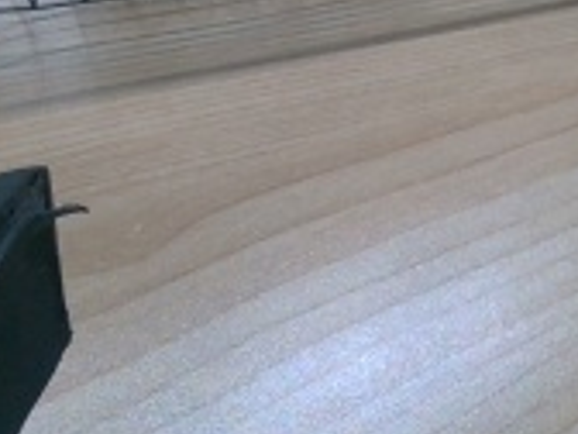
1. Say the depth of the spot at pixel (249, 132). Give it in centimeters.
approximately 18.1cm
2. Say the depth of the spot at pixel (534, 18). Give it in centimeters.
approximately 23.4cm
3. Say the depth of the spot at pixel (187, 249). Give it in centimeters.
approximately 15.7cm
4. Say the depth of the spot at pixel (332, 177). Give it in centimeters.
approximately 17.7cm
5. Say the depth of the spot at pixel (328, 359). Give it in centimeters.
approximately 14.7cm
